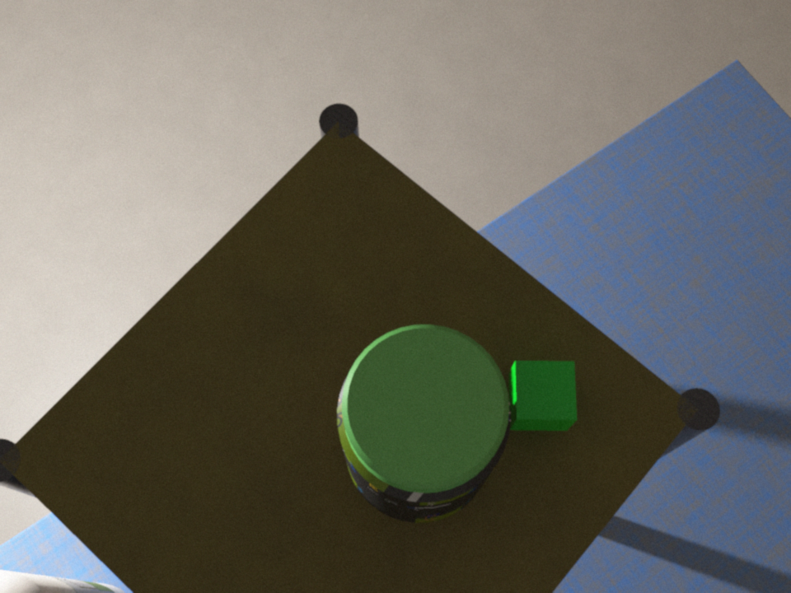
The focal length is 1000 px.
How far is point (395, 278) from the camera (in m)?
0.488
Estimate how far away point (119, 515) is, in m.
0.452
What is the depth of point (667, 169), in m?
0.976
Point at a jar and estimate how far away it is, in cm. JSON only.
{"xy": [423, 422], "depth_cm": 35.8}
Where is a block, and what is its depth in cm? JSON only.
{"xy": [542, 395], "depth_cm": 44.3}
